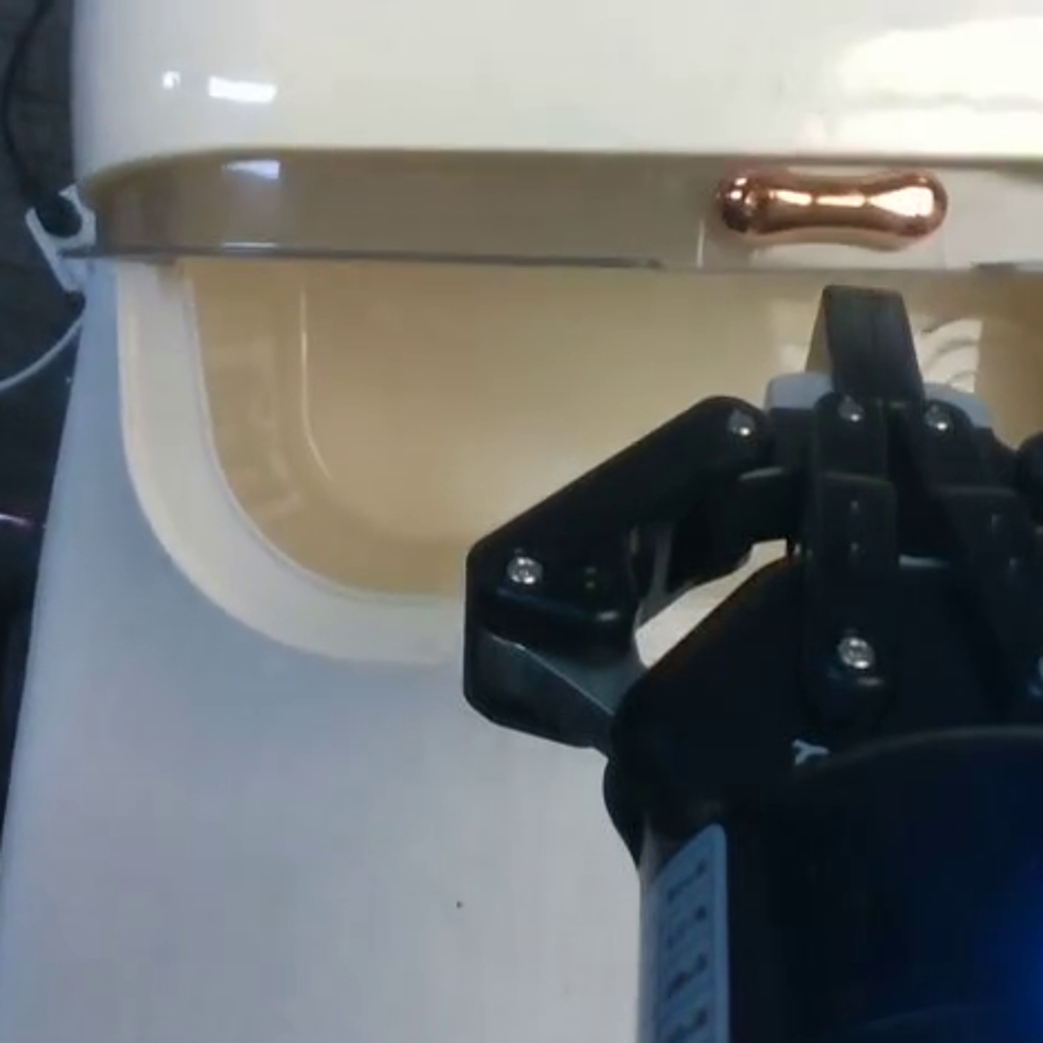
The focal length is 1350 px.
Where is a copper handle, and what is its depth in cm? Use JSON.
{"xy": [888, 210], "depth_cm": 26.1}
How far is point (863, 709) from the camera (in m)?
0.133
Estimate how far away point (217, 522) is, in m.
0.379
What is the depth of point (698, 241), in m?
0.265
